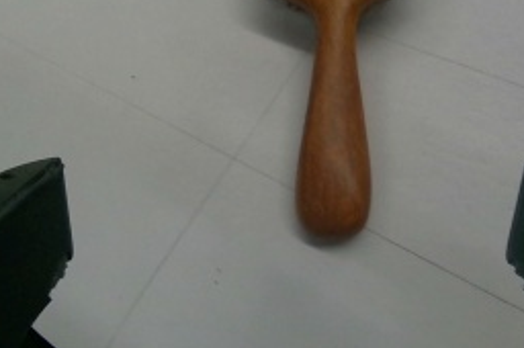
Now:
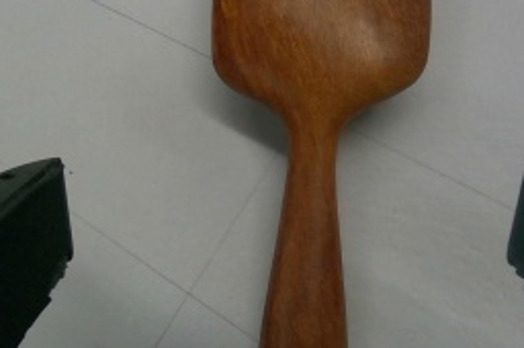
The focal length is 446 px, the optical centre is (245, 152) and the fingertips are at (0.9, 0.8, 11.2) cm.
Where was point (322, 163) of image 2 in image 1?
[344, 35]
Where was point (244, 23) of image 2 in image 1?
out of view
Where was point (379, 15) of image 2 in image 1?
out of view
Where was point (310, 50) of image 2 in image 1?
out of view
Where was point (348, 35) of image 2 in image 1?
out of view
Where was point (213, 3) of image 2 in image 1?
out of view
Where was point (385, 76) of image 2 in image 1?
out of view
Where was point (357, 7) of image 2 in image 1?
out of view
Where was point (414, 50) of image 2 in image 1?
out of view
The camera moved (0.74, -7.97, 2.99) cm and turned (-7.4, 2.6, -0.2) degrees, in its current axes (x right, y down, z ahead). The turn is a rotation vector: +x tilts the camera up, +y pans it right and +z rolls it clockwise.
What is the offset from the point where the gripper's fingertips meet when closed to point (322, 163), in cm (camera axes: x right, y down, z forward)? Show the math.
Same point in image 1: (344, 35)
Lens distortion: small
With the camera's turn undone = (344, 35) rotated by (7.4, -2.6, 0.2) degrees = (327, -27)
Disparity in y = -27 - 163 = -190 px
Pixels from centre = -27 - 152 = -179 px
Depth = (focal length * move down - pixels from centre * move ahead) / disparity = (446 * (-7.97) - (-179) * 2.99) / (-190) = (-3554.62 - (-535.21)) / (-190) = -3019.41 / (-190) = 15.9 cm
Right of the camera = (x - centre x) * depth / focal length = (322 - 245) * 15.9 / 446 = 2.7 cm
Down from the camera = (y - centre y) * depth / focal length = (163 - 152) * 15.9 / 446 = 0.4 cm
From the fingertips = (right, down, depth) - fingertips = (2.7, 0.4, 15.9) - (0.9, 0.8, 11.2) = (1.8, -0.4, 4.7) cm
Between the fingers? no
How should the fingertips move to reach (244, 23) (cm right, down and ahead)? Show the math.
Same point in image 1: out of view, so can't triangulate
Estimated depth ~ 16.7 cm
Right of the camera = (x - centre x) * depth / focal length = (244 - 245) * 16.7 / 446 = 0.0 cm
Down from the camera = (y - centre y) * depth / focal length = (23 - 152) * 16.7 / 446 = -4.8 cm
From the fingertips = (right, down, depth) - fingertips = (0.0, -4.8, 16.7) - (0.9, 0.8, 11.2) = (-0.9, -5.6, 5.5) cm
Between the fingers? no
